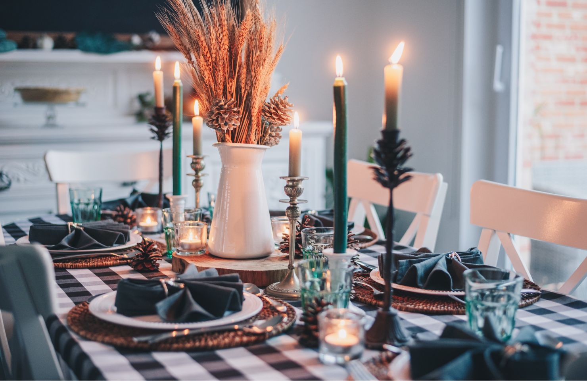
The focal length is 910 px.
Prompt: How far is the green taper candle at (340, 160) from me, looking through this camera, in m?
Response: 1.40

Prompt: Distance of the white dinner plate at (155, 322) from the lens, in m?
Response: 1.36

Prompt: The black pinecone candle holder at (390, 179) vs the brass candlestick holder at (293, 216): is the first one nearer the camera? Answer yes or no.
Response: Yes.

Prompt: From where the camera stands, is pixel (181, 243) or the woven wicker placemat at (171, 344) closer?
Response: woven wicker placemat at (171, 344)

Prompt: Which of pixel (47, 320) and pixel (229, 143) is at the front, depth-wise?
Response: pixel (47, 320)

Prompt: distance from camera to the folded napkin at (180, 299), in m?
Response: 1.39

Prompt: Give me the range from the camera to pixel (399, 162). In m, please.
Response: 1.32

